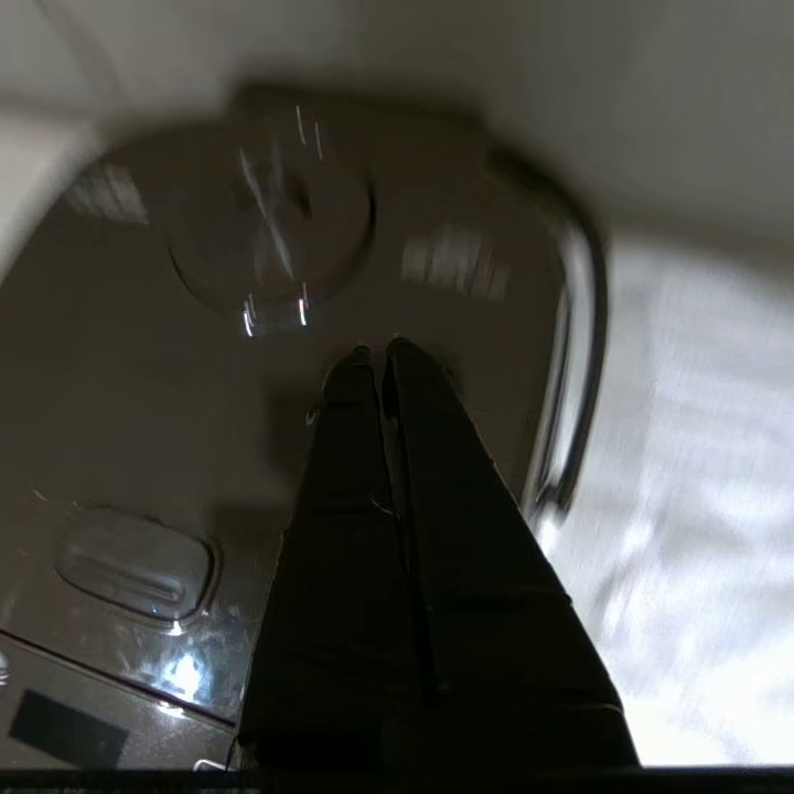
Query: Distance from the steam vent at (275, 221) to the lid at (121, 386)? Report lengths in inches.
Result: They're about 3.5 in apart.
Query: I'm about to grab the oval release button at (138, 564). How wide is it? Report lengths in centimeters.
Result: 3.1 cm wide.
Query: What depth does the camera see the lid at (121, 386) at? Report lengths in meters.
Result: Depth: 0.273 m.
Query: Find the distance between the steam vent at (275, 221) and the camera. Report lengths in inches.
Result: It's about 11.3 in away.
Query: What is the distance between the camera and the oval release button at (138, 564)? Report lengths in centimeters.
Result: The oval release button at (138, 564) sits about 24.6 cm away.
